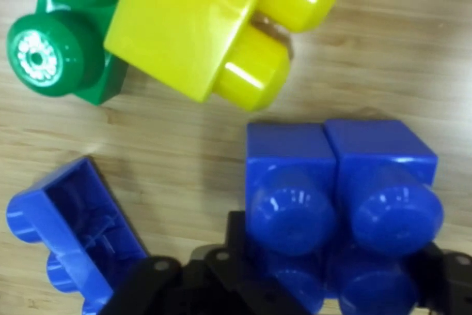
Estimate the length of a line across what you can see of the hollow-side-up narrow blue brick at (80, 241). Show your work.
Actual size ≈ 4.3 cm
Endpoints: (46, 263), (123, 215)
Size in the image = √((123 - 46)² + (263 - 215)²) = 91 px
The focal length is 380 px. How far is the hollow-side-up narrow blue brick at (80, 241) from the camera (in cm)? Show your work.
Distance from the camera = focal length · actual size / size in the image = 380 · 4.3 / 91 = 18.0 cm
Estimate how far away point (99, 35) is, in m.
0.134
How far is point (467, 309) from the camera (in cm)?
9.1
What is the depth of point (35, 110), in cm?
17.4
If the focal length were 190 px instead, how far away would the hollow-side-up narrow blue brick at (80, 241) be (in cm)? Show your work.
Distance from the camera = focal length · actual size / size in the image = 190 · 4.3 / 91 = 9.0 cm
